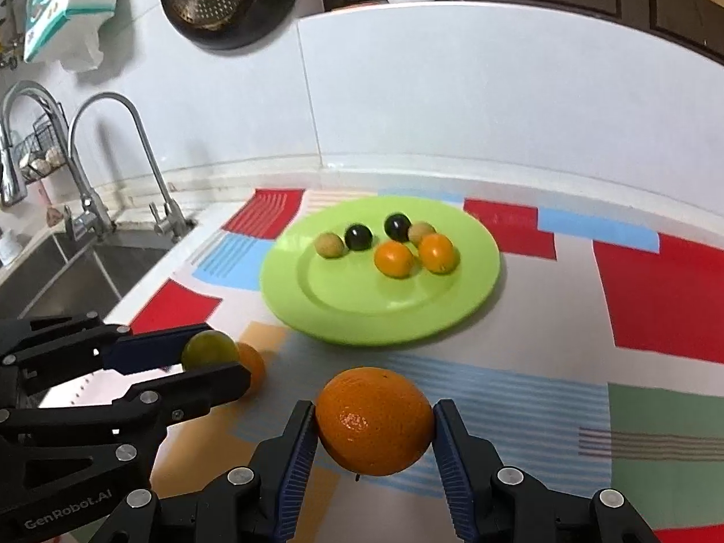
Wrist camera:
> With the wide lime-green plate at column 370, row 316 as the fixed target, is the large orange at column 375, row 422 moved down or up in the image?
up
> Check this for me: is the large orange at column 375, row 422 wider than 8 cm?
No.
> For the wide lime-green plate at column 370, row 316 to reach the large orange at column 375, row 422, which depth direction relative to the camera is needed: farther or closer?
closer
